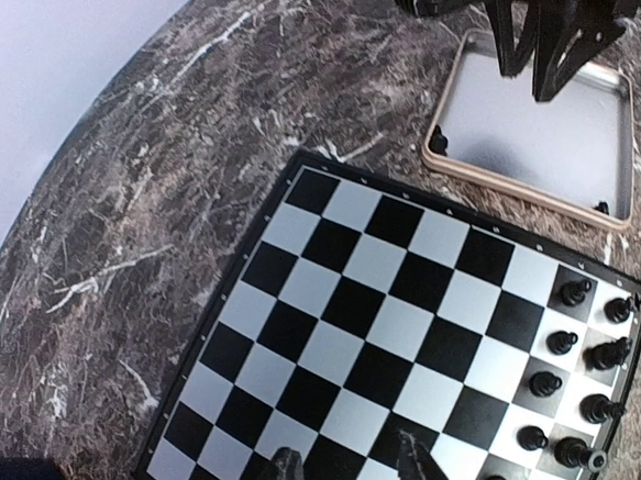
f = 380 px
Which way should I jog the tool to line it up with the tiny pawn at pixel (545, 383), left or right?
right
Which way should I jog the tool to line it up with the board at pixel (377, 310), left or right?
right
Which way should I jog the tool to line it up with the small black pawn at pixel (597, 409), left or right?
right
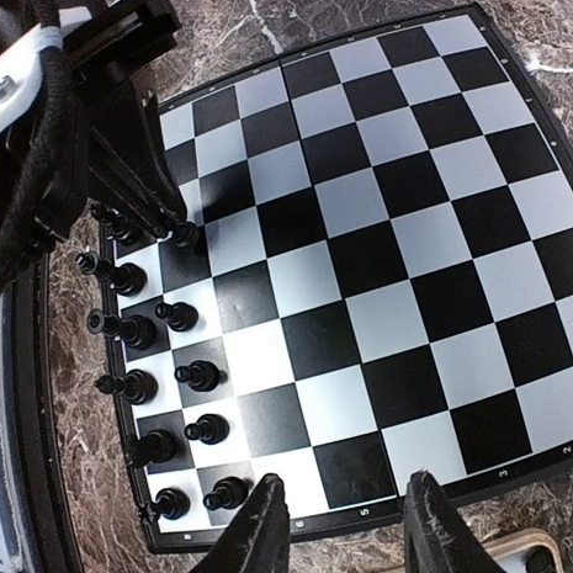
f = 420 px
Which way should I jog the tool to line it up with the tiny pawn at pixel (201, 375), left or right?
left
Which way should I jog the tool to line it up with the small black pawn at pixel (210, 430), left or right?
left
Which way should I jog the tool to line it up with the board at pixel (407, 280), left or right?
right
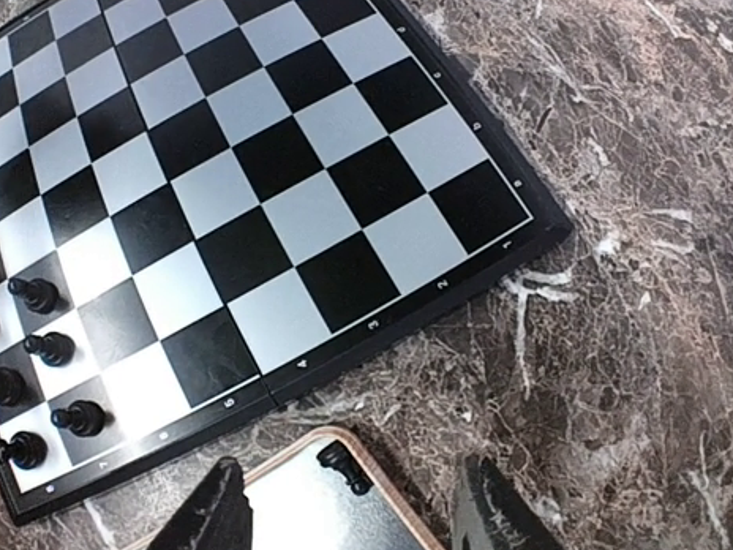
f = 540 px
Which way should I jog the tool to line it up with the board at pixel (223, 143), left or right?
left
Which way should I jog the tool to line it up with the small black pawn at pixel (40, 294), left or right?
left
